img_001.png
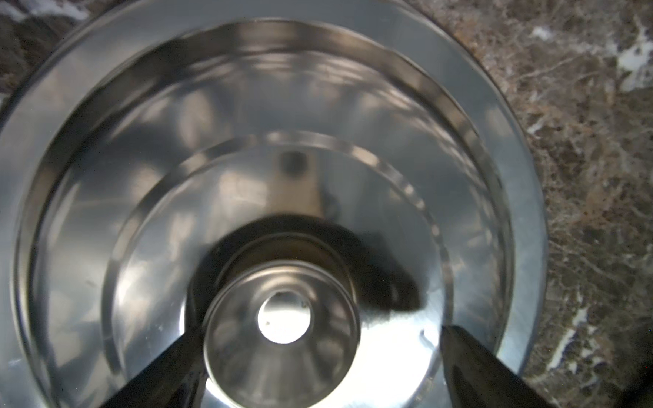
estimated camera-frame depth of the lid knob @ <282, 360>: 9.9 cm
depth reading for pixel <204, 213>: 10.4 cm
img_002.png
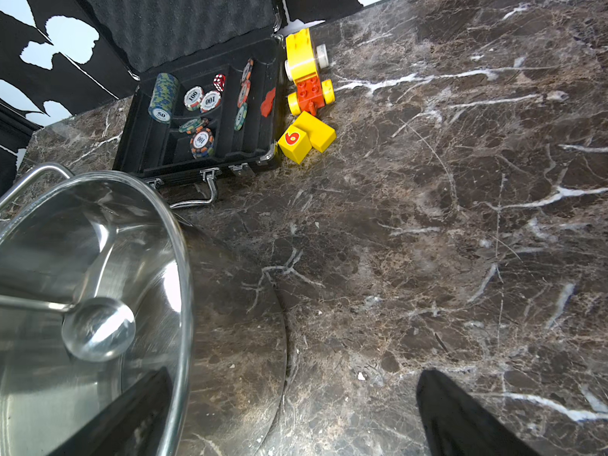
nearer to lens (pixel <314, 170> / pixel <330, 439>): pixel <330, 439>
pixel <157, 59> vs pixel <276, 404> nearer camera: pixel <276, 404>
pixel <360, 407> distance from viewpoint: 23.8 cm
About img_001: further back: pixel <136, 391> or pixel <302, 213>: pixel <302, 213>
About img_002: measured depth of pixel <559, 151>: 26.2 cm
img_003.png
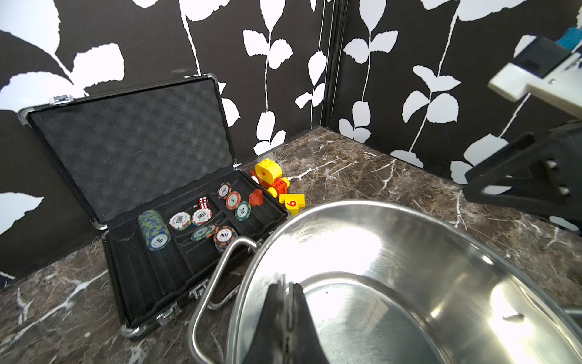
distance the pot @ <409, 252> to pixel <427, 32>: 55.1 cm
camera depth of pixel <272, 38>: 53.4 cm
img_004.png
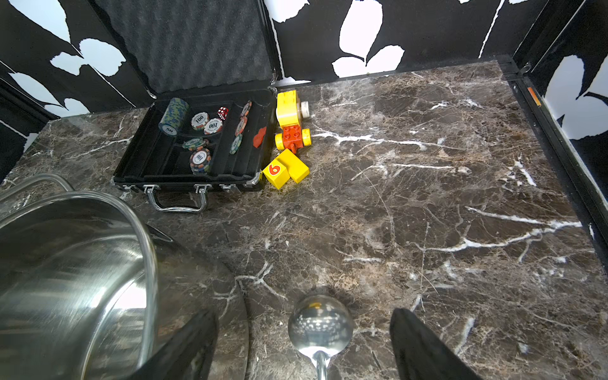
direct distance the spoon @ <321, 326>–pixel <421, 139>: 29.6 cm
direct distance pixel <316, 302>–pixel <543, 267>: 26.0 cm
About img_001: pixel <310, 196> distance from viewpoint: 10.8 cm
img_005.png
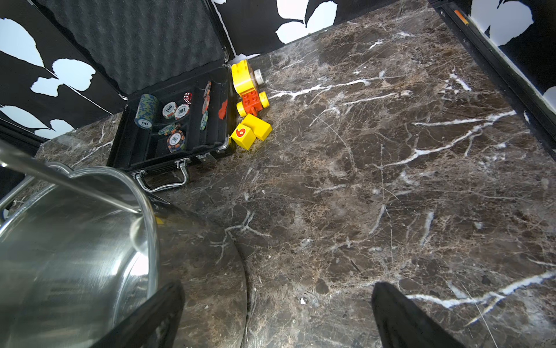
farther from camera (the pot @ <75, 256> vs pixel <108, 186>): the pot @ <75, 256>
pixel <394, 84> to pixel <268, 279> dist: 35.0 cm
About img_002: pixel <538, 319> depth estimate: 22.4 cm
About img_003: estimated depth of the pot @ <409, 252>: 26.0 cm
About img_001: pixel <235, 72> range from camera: 10.0 cm
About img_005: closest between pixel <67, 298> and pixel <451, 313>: pixel <451, 313>
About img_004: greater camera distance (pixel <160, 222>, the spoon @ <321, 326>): pixel <160, 222>
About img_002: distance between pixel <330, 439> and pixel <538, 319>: 20.6 cm
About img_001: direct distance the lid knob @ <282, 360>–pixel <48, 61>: 14.0 cm
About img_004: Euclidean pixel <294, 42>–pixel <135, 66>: 32.7 cm
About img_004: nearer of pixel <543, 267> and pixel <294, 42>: pixel <543, 267>
